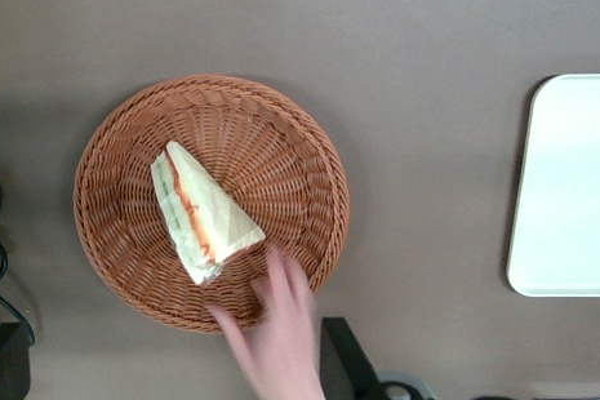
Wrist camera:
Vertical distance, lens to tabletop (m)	0.551
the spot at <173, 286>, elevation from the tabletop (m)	0.021
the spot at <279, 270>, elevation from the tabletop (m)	0.069
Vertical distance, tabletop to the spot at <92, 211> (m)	0.048
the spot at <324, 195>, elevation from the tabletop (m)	0.041
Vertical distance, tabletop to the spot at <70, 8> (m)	0.000
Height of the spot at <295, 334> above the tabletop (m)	0.122
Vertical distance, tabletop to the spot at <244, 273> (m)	0.015
